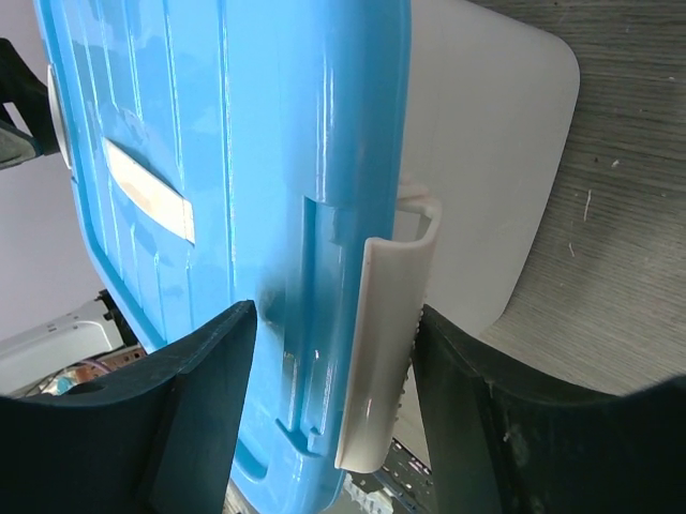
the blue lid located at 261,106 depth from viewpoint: 11.4 cm
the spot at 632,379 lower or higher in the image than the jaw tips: lower
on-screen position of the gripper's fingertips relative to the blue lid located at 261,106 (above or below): below
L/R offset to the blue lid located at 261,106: 1.9 cm to the left
